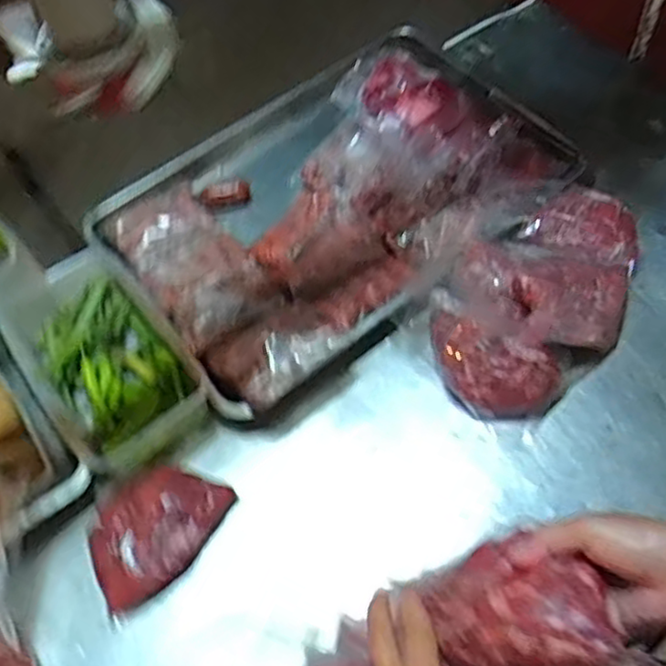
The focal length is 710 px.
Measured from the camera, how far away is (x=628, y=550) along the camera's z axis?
17.56 inches

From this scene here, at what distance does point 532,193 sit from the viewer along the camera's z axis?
35.48 inches

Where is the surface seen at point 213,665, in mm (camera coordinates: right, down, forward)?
(-119, 332, 711)

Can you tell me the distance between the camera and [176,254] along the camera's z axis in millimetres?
925

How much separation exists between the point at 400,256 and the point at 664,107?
0.433 m

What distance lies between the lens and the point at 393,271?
853mm

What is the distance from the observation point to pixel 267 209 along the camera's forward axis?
38.31 inches

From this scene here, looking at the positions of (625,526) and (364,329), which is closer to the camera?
(625,526)

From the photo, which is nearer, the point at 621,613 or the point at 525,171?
the point at 621,613

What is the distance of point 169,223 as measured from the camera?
0.927 meters

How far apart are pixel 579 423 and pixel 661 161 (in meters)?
0.408

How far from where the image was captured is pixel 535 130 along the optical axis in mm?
948

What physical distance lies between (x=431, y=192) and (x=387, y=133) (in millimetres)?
151

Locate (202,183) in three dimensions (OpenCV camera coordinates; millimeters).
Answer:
(-180, -205, 978)

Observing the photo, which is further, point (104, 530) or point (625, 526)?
point (104, 530)

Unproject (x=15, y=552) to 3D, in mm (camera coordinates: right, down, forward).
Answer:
(-322, 222, 720)

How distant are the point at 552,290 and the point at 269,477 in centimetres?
37.4

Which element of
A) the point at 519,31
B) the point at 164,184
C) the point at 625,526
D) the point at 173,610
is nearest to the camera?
the point at 625,526

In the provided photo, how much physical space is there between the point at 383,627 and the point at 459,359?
36.1cm

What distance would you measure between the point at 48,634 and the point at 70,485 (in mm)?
146

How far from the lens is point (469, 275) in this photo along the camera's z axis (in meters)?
0.805

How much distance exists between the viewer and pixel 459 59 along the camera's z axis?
1056mm

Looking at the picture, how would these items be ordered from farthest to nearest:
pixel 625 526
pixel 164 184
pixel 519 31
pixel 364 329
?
pixel 519 31
pixel 164 184
pixel 364 329
pixel 625 526
